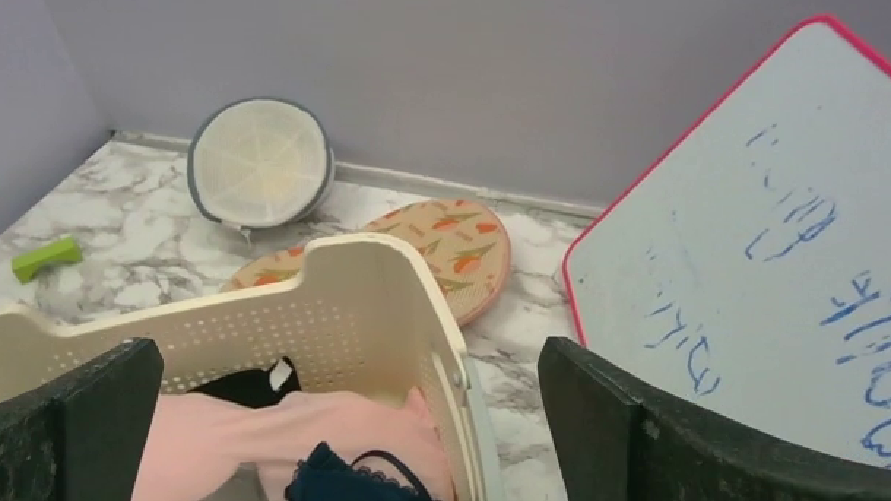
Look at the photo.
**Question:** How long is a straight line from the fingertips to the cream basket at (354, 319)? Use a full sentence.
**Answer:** Measured from the fingertips, the cream basket at (354, 319) is 34.5cm away.

